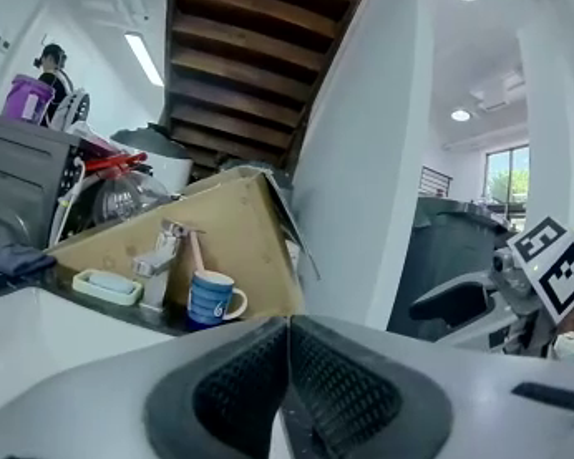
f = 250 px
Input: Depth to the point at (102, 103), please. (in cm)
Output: ~249.5 cm.
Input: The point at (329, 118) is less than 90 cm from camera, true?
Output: No.
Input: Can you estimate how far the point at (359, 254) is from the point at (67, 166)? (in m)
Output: ~1.026 m.
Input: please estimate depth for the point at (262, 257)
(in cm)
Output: ~50.6 cm.
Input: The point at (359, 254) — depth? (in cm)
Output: ~98.6 cm.
